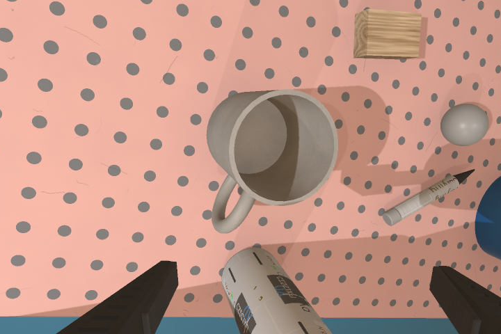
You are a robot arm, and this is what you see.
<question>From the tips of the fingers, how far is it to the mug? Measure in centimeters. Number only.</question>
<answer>16.3</answer>
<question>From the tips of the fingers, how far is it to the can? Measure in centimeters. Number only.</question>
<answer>10.3</answer>
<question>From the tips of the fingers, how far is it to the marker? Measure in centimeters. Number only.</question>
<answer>25.4</answer>
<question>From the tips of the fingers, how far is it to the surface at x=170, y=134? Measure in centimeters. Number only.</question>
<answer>17.1</answer>
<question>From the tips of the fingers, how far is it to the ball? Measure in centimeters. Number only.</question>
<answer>26.1</answer>
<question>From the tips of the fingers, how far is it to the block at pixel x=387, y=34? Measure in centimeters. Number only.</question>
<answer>23.4</answer>
